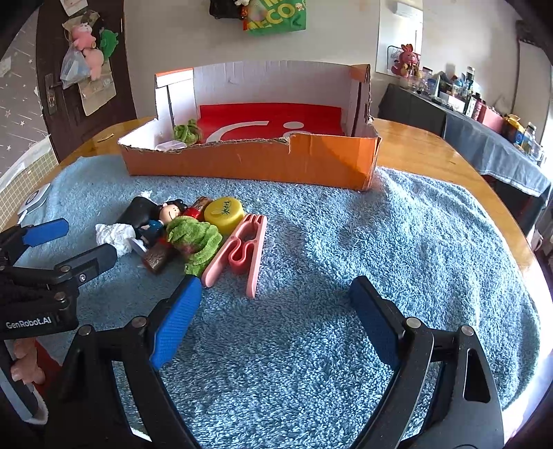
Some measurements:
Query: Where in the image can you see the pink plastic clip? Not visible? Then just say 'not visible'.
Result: (242, 247)
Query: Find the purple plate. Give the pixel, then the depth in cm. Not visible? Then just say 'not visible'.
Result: not visible
